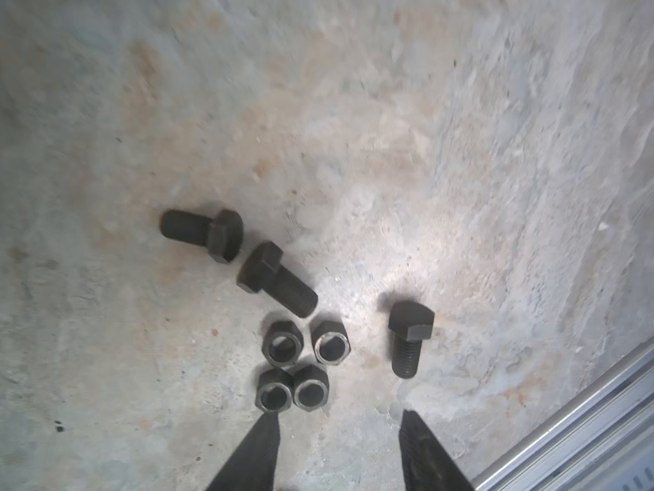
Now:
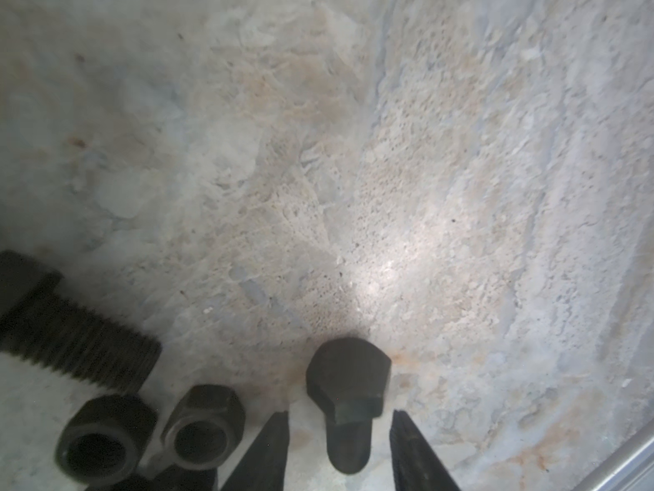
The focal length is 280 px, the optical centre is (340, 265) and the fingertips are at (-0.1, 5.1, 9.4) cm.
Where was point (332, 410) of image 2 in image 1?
[406, 330]
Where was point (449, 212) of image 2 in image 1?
[469, 234]
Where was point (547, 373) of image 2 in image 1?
[525, 336]
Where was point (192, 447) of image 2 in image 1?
[326, 352]
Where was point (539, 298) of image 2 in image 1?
[520, 288]
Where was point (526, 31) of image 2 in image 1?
[515, 142]
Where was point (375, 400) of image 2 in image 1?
[427, 329]
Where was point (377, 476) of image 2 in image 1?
[416, 393]
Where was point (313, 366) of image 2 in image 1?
[390, 314]
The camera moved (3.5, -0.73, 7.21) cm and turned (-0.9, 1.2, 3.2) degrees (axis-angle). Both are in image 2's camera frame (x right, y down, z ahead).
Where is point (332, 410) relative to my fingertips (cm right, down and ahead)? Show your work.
In image 1: (406, 330)
Lens distortion: small
With the camera's turn undone = (406, 330) rotated by (0.9, -1.2, -3.2) degrees = (403, 321)
Parallax in y = 321 - 410 = -89 px
Pixels from centre = 321 - 265 = 56 px
Depth = (focal length * move down - pixels from centre * move ahead) / parallax = (280 * (-0.73) - 56 * 7.21) / (-89) = (-204.4 - 403.76) / (-89) = -608.16 / (-89) = 6.8 cm
Right of the camera ~ -0.2 cm
Down from the camera ~ 3.3 cm
Offset = (right, down, depth) - fingertips = (-0.2, 3.3, 6.8) - (-0.1, 5.1, 9.4) = (-0.1, -1.8, -2.6) cm
Between the fingers? no
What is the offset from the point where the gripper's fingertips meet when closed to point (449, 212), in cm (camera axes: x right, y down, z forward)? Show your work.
In image 1: (469, 234)
Lens distortion: small, but non-square pixels can throw off triangulation
Depth by eye ~ 9.0 cm
Right of the camera = (x - centre x) * depth / focal length = (449 - 340) * 9.0 / 280 = 3.5 cm
Down from the camera = (y - centre y) * depth / focal length = (212 - 265) * 9.0 / 280 = -1.7 cm
Offset = (right, down, depth) - fingertips = (3.5, -1.7, 9.0) - (-0.1, 5.1, 9.4) = (3.6, -6.8, -0.4) cm
Between the fingers? no
